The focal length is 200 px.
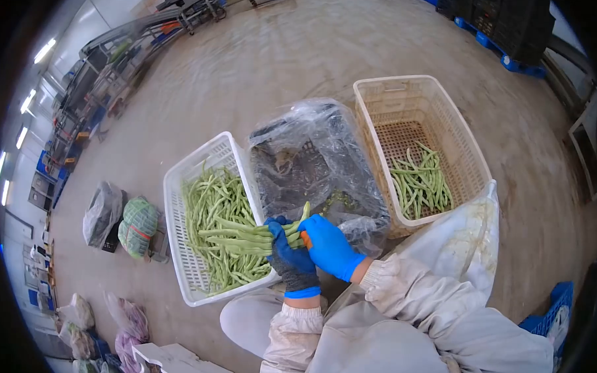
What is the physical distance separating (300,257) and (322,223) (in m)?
0.08

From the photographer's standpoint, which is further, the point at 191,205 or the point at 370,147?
the point at 191,205

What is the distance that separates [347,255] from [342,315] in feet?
0.38

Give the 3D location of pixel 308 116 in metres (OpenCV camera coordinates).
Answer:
(0.036, -0.263, 0.731)

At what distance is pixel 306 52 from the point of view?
1.55m

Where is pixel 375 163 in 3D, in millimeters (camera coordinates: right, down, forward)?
(297, -90, 741)

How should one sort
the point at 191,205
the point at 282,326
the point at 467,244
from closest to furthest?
the point at 282,326
the point at 467,244
the point at 191,205

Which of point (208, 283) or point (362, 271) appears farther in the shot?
point (208, 283)

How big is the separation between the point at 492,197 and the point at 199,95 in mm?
2147

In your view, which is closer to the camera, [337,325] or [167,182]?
[337,325]

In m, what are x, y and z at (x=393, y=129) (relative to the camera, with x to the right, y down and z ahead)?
(0.519, -0.322, 1.009)

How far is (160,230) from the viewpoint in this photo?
1.09 m

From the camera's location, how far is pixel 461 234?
345 mm

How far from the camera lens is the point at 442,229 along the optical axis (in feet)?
1.38

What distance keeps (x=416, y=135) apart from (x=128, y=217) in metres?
1.75

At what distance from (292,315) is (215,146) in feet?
2.46

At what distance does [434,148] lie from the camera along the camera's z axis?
875 mm

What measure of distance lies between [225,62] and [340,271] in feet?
8.05

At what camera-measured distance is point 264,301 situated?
0.42 m

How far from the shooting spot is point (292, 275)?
327 mm

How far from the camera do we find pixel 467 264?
29.8cm

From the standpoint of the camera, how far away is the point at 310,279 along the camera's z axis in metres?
0.34

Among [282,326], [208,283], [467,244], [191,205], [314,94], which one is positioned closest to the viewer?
[282,326]
